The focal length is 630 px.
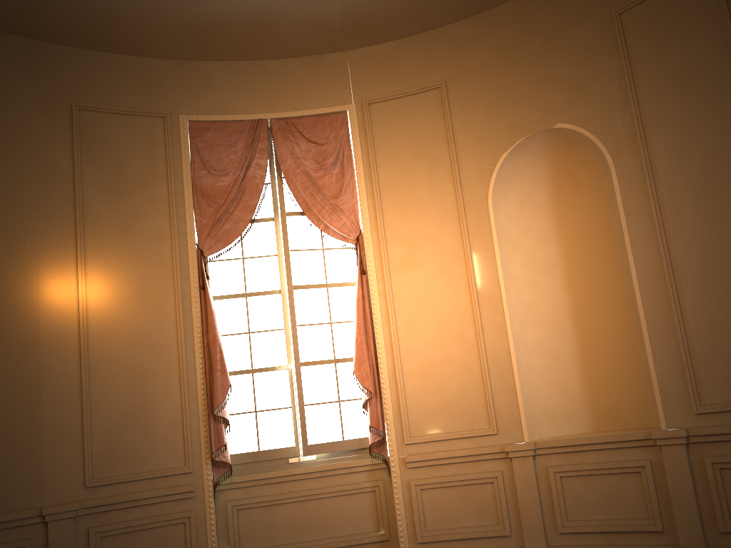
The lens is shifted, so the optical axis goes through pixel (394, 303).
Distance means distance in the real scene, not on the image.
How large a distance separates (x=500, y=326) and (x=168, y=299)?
2.50 metres

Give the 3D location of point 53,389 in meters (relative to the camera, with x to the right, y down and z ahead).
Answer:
(-2.31, 0.59, 4.29)

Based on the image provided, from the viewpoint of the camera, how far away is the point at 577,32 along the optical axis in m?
4.63

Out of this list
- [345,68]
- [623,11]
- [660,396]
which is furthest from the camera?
[345,68]

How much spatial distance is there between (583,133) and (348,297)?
2.20 metres

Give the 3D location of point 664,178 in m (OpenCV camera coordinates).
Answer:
(1.78, -0.82, 4.16)

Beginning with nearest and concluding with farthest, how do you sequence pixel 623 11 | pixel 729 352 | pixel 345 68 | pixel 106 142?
pixel 729 352 < pixel 623 11 < pixel 106 142 < pixel 345 68

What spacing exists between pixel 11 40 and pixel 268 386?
317 centimetres

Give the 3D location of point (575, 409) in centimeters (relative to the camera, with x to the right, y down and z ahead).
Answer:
(138, 81, 481)

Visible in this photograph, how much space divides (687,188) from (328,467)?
10.6ft

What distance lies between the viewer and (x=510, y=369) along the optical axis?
464 centimetres

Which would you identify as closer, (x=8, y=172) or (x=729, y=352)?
(x=729, y=352)

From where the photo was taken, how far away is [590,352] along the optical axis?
4.84 meters

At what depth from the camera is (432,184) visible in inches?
198

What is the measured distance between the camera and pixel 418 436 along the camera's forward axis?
15.6 feet

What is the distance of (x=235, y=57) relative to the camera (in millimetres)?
5262

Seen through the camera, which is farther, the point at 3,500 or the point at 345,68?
the point at 345,68

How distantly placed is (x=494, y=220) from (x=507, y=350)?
1.00 meters

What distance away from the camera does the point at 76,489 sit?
4238mm

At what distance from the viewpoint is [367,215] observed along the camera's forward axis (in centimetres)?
509

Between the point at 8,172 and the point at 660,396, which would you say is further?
the point at 8,172

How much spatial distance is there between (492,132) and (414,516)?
9.75 ft

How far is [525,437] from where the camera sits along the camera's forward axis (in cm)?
454
